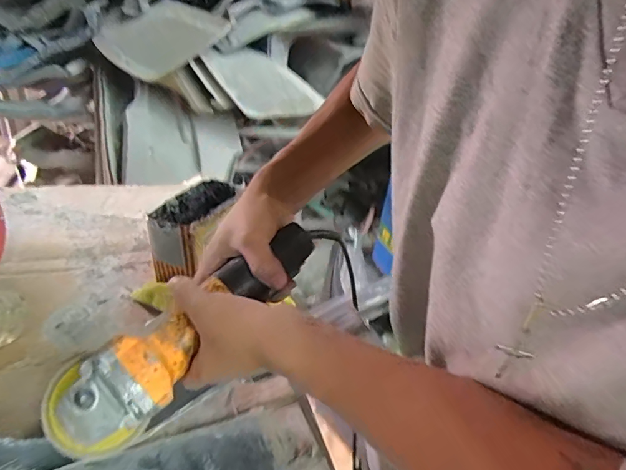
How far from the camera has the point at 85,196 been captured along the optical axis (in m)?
0.889

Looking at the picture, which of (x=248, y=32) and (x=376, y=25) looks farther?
(x=248, y=32)

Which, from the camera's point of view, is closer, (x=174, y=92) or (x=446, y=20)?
(x=446, y=20)

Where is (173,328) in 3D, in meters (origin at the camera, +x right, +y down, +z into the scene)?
(-0.123, 0.082, 0.355)

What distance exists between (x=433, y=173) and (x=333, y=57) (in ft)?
5.481

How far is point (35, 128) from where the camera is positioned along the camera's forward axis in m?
1.904

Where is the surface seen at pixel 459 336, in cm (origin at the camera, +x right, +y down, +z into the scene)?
(9.4, 6.5, 26.3)

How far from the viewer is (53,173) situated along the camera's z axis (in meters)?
1.827

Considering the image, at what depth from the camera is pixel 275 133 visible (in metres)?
2.027

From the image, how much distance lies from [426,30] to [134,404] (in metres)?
0.348

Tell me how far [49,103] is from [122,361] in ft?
6.222

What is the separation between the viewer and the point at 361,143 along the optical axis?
0.469 meters

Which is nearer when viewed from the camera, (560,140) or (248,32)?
(560,140)

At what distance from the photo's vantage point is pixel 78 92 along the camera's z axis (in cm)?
178.3

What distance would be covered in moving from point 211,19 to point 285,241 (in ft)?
4.240

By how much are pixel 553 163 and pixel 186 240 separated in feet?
1.719

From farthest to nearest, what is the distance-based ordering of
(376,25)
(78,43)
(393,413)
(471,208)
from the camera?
(78,43)
(376,25)
(393,413)
(471,208)

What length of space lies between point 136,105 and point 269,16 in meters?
0.601

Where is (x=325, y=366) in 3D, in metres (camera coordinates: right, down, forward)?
(0.009, 0.093, 0.288)

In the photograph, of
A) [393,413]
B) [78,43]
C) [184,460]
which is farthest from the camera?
[78,43]

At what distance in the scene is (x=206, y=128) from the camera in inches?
65.00

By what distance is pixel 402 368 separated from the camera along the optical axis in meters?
0.282

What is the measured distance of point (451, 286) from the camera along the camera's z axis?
0.854 feet
